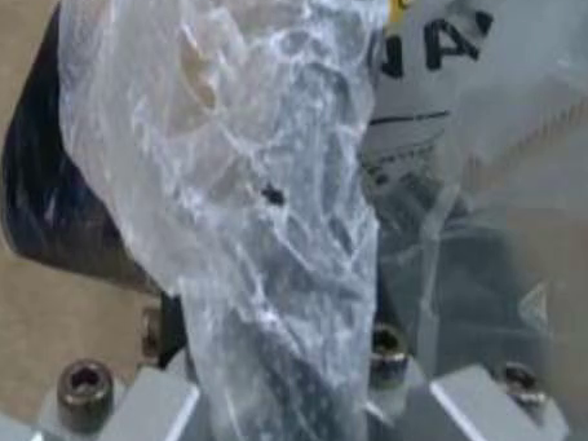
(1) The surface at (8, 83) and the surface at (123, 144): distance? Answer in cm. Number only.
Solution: 34.0
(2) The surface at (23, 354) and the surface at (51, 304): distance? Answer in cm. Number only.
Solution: 2.8
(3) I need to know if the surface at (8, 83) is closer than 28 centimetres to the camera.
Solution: no
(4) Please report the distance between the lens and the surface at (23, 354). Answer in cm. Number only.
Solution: 37.2
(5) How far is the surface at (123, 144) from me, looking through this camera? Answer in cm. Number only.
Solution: 11.4
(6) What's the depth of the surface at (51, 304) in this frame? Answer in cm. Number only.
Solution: 38.4
